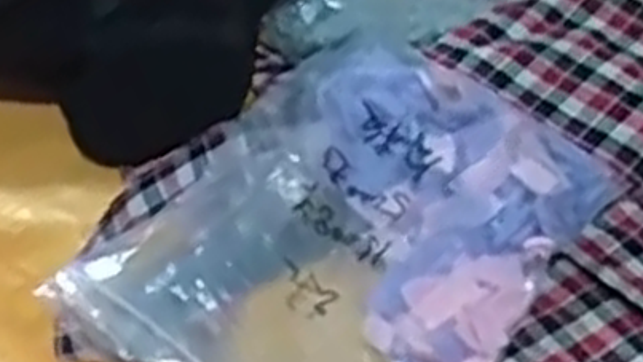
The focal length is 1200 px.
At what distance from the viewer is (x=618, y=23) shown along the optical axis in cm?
64.8

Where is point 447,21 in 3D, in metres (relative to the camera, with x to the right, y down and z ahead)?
(0.069, -0.087, 0.659)

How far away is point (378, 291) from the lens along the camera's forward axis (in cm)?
52.4

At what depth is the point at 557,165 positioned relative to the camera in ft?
1.85

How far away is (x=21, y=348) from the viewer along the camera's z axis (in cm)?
52.3

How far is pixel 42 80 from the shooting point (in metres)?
0.57

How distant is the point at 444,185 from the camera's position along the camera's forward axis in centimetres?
55.1

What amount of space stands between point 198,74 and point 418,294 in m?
0.14

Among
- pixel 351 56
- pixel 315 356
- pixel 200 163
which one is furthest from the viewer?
pixel 351 56

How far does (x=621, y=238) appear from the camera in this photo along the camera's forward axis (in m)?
0.59

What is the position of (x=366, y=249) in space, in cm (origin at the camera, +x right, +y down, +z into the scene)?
(1.9, 2.9, 51.2)

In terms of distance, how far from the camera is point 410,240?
1.759 ft

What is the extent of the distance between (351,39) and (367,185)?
0.11 metres

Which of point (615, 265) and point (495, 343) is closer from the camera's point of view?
point (495, 343)

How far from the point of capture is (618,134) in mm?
609

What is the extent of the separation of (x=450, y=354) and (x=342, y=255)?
6.1cm

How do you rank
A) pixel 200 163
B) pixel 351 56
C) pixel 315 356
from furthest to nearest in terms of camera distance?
1. pixel 351 56
2. pixel 200 163
3. pixel 315 356

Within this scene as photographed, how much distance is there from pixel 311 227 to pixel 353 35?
0.14 m

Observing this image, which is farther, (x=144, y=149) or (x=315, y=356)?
(x=144, y=149)

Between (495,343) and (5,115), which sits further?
(5,115)

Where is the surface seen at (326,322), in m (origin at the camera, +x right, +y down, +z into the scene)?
(0.002, 0.058, 0.494)

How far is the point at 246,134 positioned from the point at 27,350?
13.7 cm

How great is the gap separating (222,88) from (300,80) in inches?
2.67
